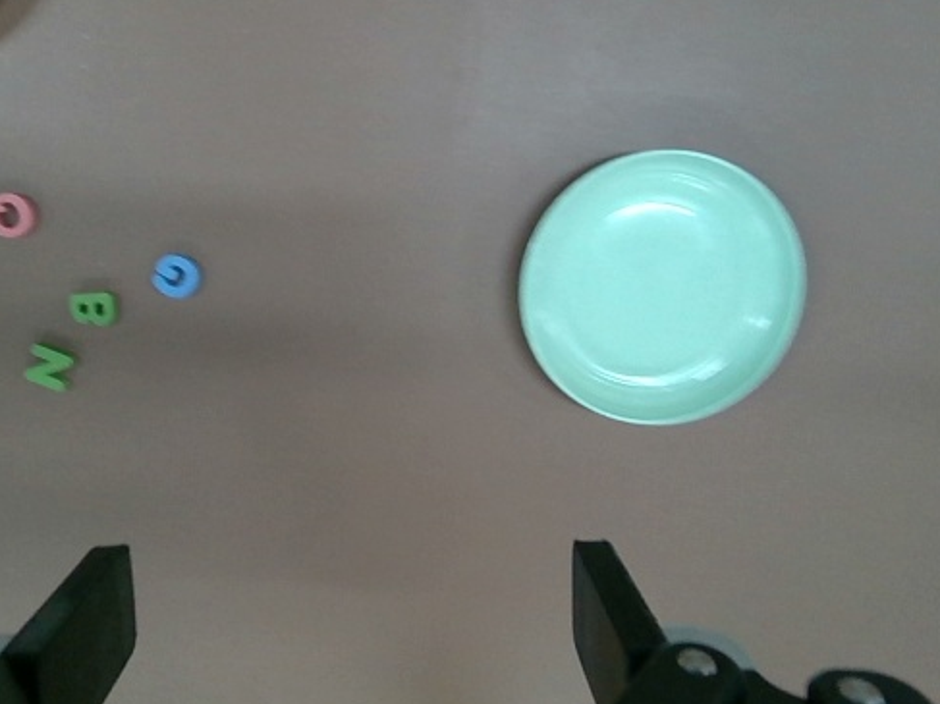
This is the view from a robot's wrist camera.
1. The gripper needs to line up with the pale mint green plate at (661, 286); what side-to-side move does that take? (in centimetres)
20.4 centimeters right
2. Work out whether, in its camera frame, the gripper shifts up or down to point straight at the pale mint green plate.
up
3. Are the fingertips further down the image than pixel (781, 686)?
no
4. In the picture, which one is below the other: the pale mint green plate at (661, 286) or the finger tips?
the finger tips
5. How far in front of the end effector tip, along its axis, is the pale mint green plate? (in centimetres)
38.5 centimeters
